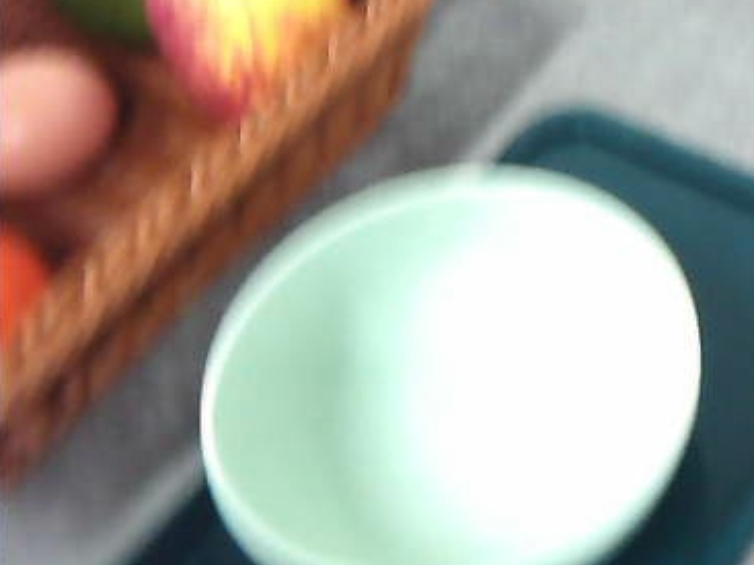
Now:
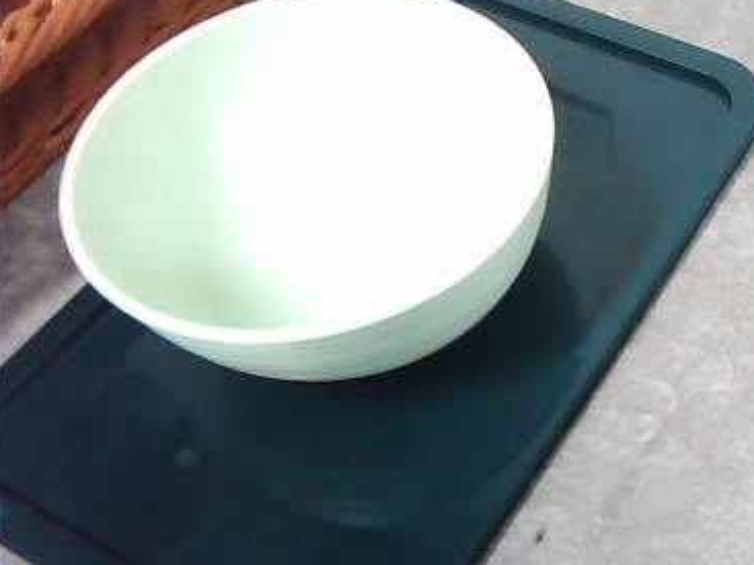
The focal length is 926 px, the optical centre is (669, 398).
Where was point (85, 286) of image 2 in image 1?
hidden
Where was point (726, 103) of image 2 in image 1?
out of view
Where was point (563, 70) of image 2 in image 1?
[699, 236]
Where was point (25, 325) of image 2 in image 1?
[162, 498]
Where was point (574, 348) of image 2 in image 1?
[705, 557]
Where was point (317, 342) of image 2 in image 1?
out of view
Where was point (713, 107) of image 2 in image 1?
out of view
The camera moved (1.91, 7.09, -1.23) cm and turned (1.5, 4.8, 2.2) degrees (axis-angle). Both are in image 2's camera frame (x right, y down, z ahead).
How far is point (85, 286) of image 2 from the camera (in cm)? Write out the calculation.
Same point in image 1: hidden, so can't triangulate
Estimated depth ≈ 30.6 cm
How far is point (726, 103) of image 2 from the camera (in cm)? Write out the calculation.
Same point in image 1: out of view, so can't triangulate
Estimated depth ≈ 34.4 cm
